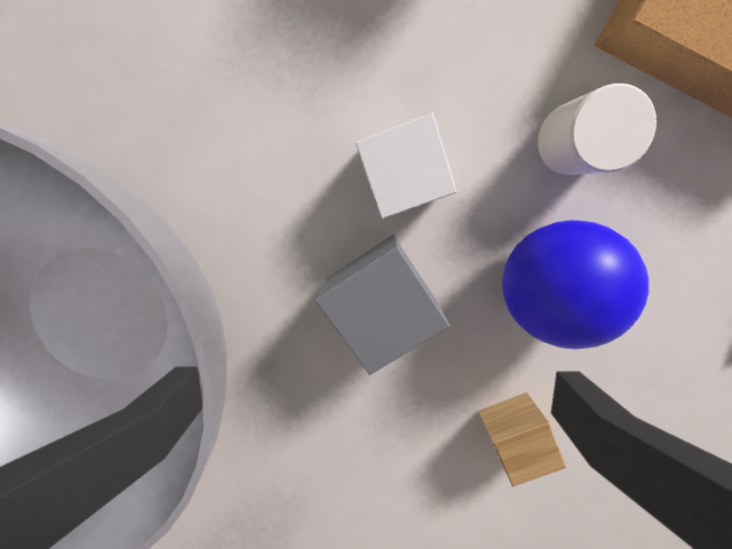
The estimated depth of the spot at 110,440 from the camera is 0.080m.
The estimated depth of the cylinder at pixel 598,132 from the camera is 0.150m.
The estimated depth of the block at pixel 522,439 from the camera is 0.186m.
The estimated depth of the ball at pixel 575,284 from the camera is 0.143m.
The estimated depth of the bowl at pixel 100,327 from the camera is 0.206m.
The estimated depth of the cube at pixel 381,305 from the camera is 0.160m.
